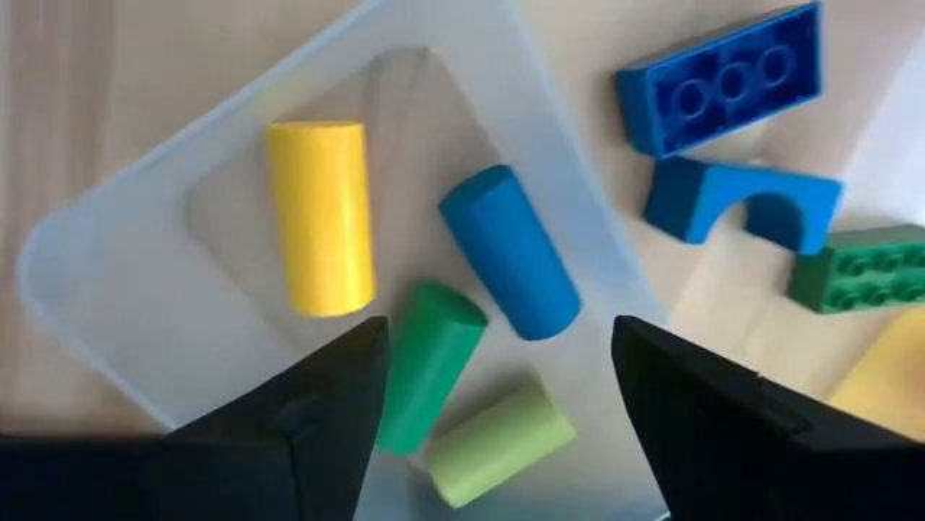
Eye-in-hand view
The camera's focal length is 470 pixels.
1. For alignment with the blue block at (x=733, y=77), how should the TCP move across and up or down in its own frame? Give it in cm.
Right by 8.4 centimeters, then up by 5.9 centimeters.
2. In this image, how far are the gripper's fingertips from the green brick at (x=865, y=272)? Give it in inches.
7.4 inches.
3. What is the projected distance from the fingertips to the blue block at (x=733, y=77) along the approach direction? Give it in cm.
7.9 centimeters.
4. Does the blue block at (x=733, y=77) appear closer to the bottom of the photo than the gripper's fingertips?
No.
